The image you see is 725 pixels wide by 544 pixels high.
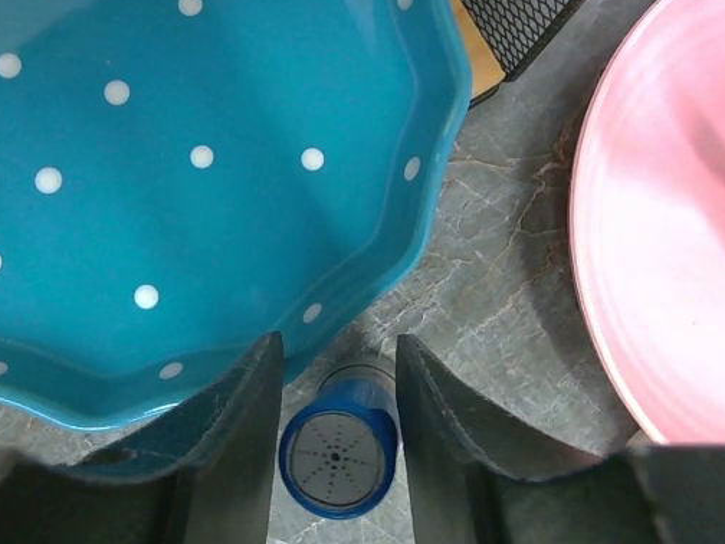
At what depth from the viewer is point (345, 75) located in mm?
169

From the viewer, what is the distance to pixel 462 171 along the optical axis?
0.658 ft

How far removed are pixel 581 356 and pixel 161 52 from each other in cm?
17.1

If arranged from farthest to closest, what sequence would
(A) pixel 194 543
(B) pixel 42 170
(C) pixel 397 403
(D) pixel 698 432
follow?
(D) pixel 698 432, (B) pixel 42 170, (C) pixel 397 403, (A) pixel 194 543

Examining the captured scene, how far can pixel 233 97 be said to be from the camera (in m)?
0.17

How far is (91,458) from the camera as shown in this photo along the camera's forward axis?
7.1cm

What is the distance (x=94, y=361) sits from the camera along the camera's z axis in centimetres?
15.8

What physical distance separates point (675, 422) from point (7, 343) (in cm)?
20.3

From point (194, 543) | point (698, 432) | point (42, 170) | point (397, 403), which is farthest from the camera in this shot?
point (698, 432)

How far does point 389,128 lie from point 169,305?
8.3 cm

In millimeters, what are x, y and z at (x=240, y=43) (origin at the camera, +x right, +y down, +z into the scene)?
(-37, -69, 168)

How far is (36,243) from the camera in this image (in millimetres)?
158

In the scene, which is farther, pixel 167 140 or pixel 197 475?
pixel 167 140

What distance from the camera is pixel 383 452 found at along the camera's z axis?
0.12m

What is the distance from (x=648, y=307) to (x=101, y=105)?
0.607ft

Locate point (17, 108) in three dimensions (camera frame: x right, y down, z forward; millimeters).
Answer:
(-101, -48, 160)

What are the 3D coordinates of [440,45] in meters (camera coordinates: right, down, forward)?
(0.022, -0.064, 0.159)

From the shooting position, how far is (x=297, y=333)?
158 mm

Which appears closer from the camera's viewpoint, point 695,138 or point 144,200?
point 144,200

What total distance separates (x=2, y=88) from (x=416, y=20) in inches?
4.84

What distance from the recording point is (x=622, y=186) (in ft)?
0.63

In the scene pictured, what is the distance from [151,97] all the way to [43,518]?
151 millimetres
